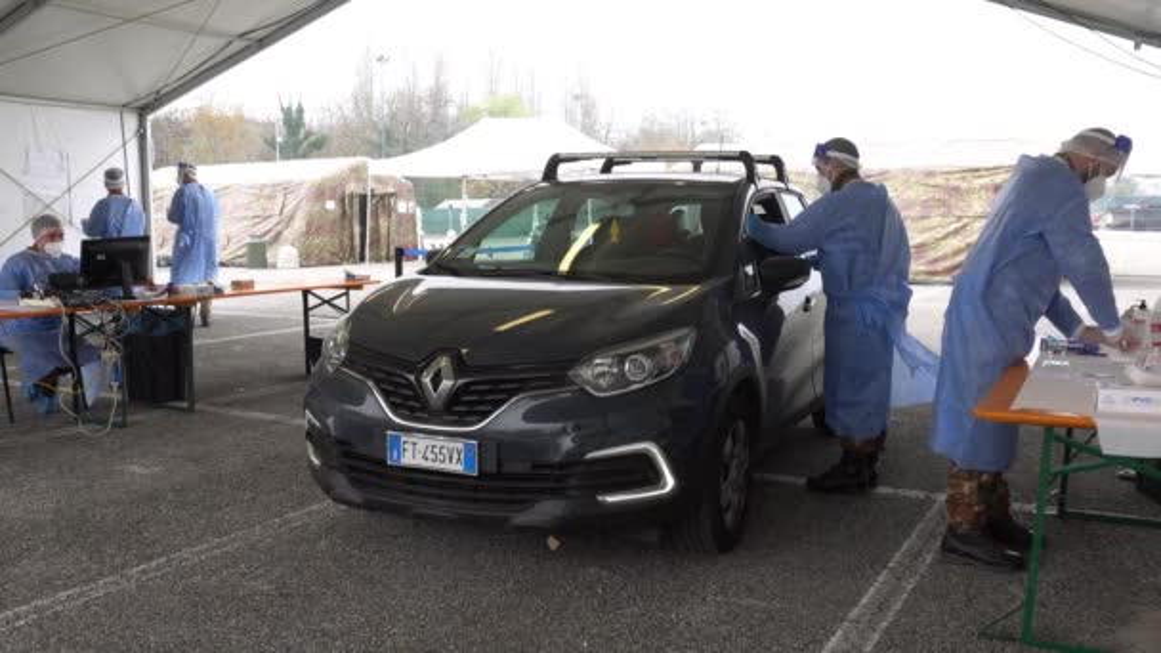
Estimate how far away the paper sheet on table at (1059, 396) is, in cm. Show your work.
Edges: (1019, 389), (1095, 398)
Real span ≈ 23.4 cm
Span in the image = sqrt((1095 - 1019)^2 + (398 - 389)^2) = 77 px
Focal length ≈ 970 px
Distance from the camera = focal length * real span / span in the image = 970 * 23.4 / 77 = 294.8 cm
